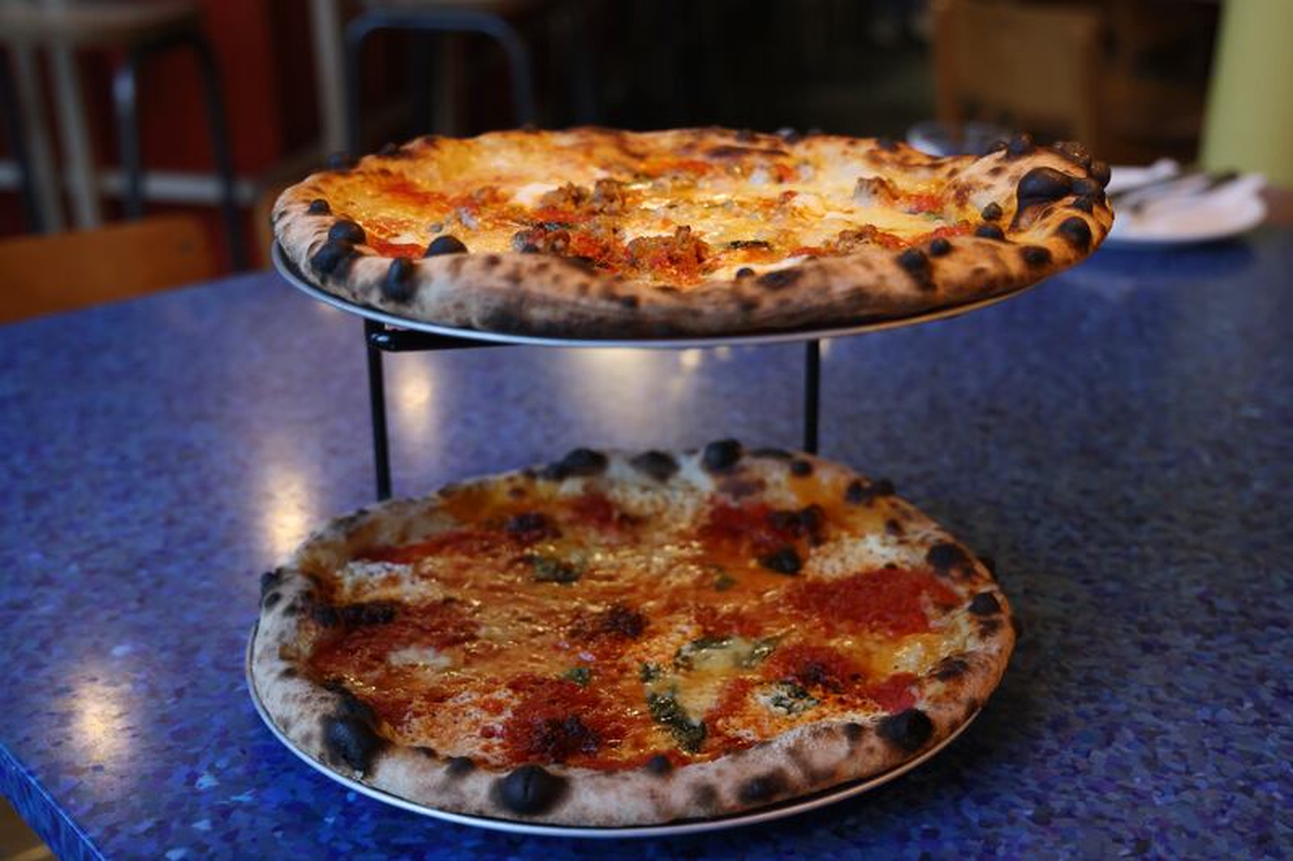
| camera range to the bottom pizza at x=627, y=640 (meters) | 0.849 |
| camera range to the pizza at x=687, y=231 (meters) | 0.840 |
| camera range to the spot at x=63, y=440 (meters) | 1.106 |
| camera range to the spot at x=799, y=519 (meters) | 0.918 |
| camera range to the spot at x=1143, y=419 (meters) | 1.125 |
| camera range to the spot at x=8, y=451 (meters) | 1.090 |
